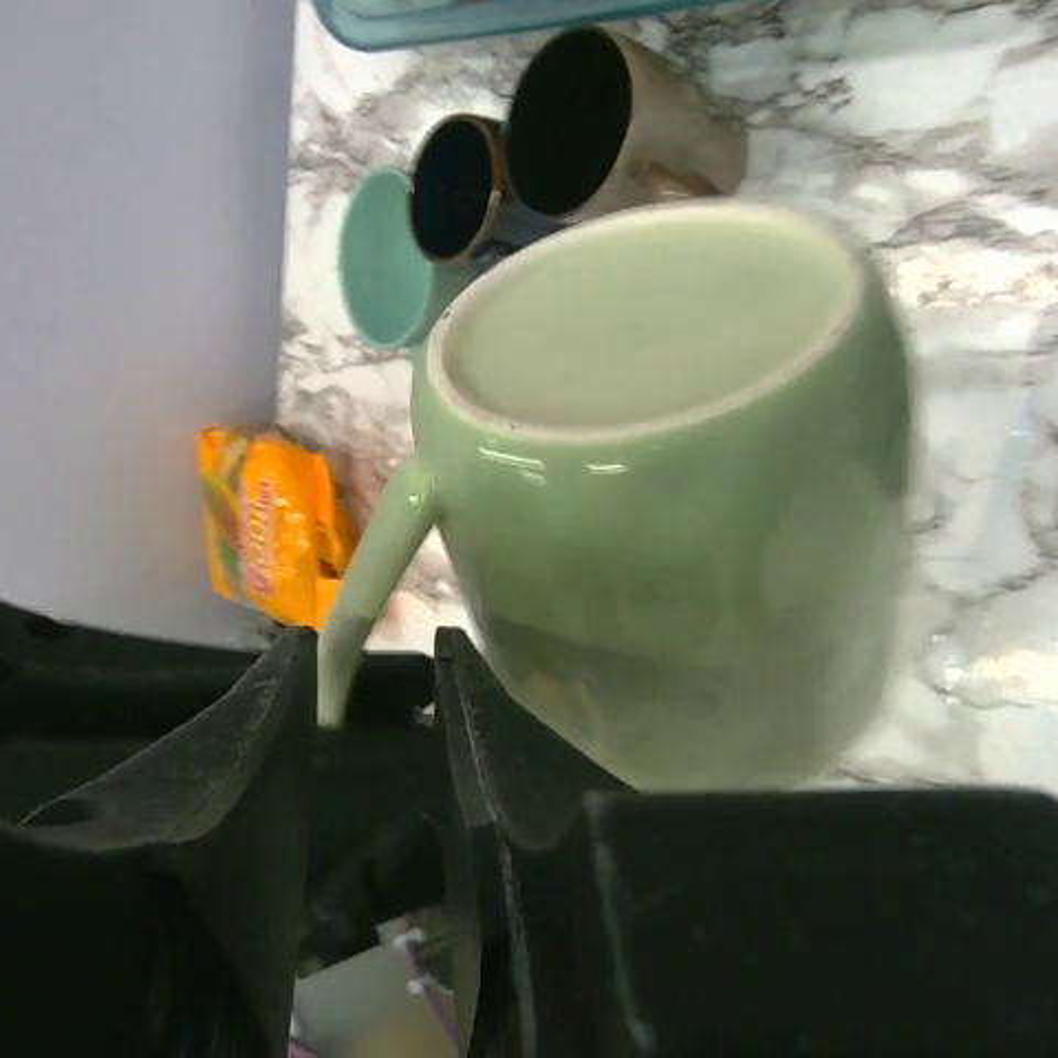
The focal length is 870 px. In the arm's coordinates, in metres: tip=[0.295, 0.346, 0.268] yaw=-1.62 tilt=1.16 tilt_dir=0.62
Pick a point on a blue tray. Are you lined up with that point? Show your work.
Blue tray: pixel (378, 31)
Spot straight below the gripper: (990, 554)
Error right in the picture ≈ -0.228 m
Error up in the picture ≈ 0.237 m
Picture right, in the arm's axes = (cos(yaw), sin(yaw)) = (cos(-1.62), sin(-1.62)) = (-0.049, -0.999)
Picture up, in the arm's axes = (-sin(yaw), cos(yaw)) = (0.999, -0.049)
Move = error right × picture right + error up × picture up = -0.228 × (-0.049, -0.999) + 0.237 × (0.999, -0.049) = (0.248, 0.216) m
New position = tip + move = (0.295, 0.346) + (0.248, 0.216) = (0.543, 0.562) m
Length of the move = √(0.248² + 0.216²) = 0.329 m
Lined up (within 0.02 m)? 0.329 ≥ 0.02, so no
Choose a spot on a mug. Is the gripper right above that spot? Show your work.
Mug: pixel (605, 115)
Spot straight below the gripper: (990, 554)
Error right in the picture ≈ -0.126 m
Error up in the picture ≈ 0.175 m
Picture right, in the arm's axes = (cos(yaw), sin(yaw)) = (cos(-1.62), sin(-1.62)) = (-0.049, -0.999)
Picture up, in the arm's axes = (-sin(yaw), cos(yaw)) = (0.999, -0.049)
Move = error right × picture right + error up × picture up = -0.126 × (-0.049, -0.999) + 0.175 × (0.999, -0.049) = (0.181, 0.117) m
New position = tip + move = (0.295, 0.346) + (0.181, 0.117) = (0.476, 0.463) m
Length of the move = √(0.181² + 0.117²) = 0.216 m
Lined up (within 0.02 m)? 0.216 ≥ 0.02, so no
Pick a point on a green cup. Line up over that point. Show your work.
Green cup: pixel (397, 292)
Spot straight below the gripper: (990, 554)
Error right in the picture ≈ -0.293 m
Error up in the picture ≈ 0.133 m
Picture right, in the arm's axes = (cos(yaw), sin(yaw)) = (cos(-1.62), sin(-1.62)) = (-0.049, -0.999)
Picture up, in the arm's axes = (-sin(yaw), cos(yaw)) = (0.999, -0.049)
Move = error right × picture right + error up × picture up = -0.293 × (-0.049, -0.999) + 0.133 × (0.999, -0.049) = (0.147, 0.286) m
New position = tip + move = (0.295, 0.346) + (0.147, 0.286) = (0.442, 0.632) m
Length of the move = √(0.147² + 0.286²) = 0.322 m
Lined up before moving (within 0.02 m)? 0.322 ≥ 0.02, so no
